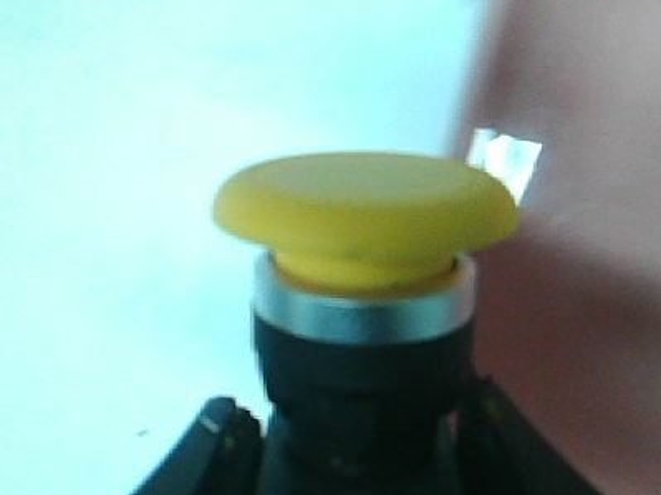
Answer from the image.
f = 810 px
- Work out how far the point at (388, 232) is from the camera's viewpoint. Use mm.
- About 89 millimeters.
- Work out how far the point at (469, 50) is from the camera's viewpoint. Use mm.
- About 251 millimeters.
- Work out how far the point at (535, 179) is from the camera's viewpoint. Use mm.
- About 253 millimeters.
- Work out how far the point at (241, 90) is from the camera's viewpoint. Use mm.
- About 261 millimeters.
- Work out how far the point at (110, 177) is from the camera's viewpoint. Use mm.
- About 270 millimeters.
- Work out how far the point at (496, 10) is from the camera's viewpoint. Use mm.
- About 246 millimeters.
